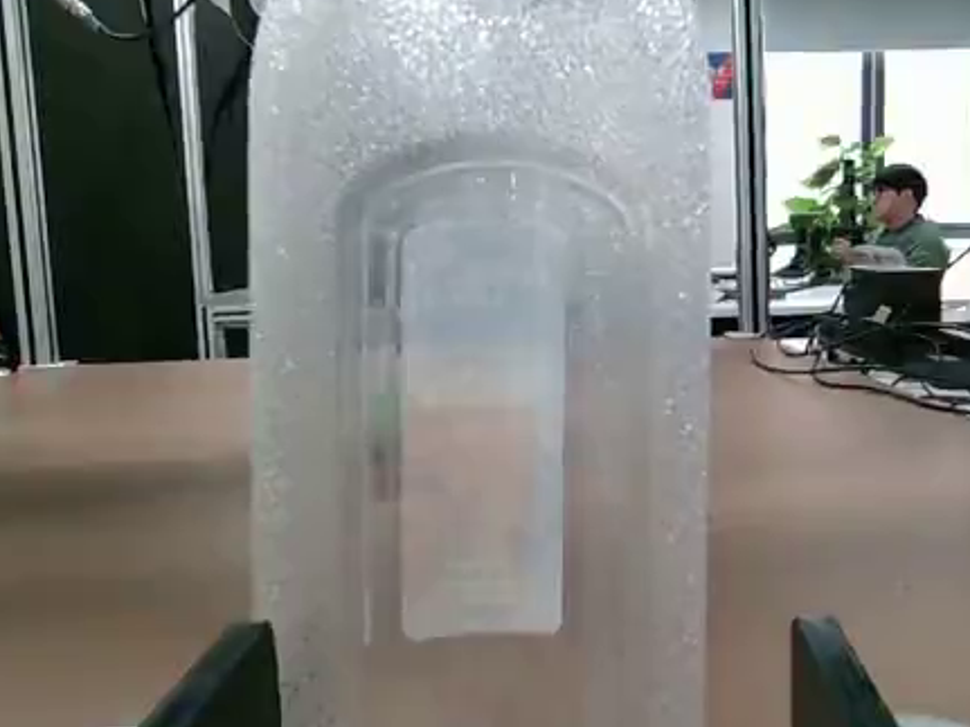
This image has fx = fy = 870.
Centering the tool tip on the bottle @ (480, 73) calls for a sideways translation of 0.01 metres left.
Seen from the camera, the bottle @ (480, 73) lies at a depth of 0.14 metres.
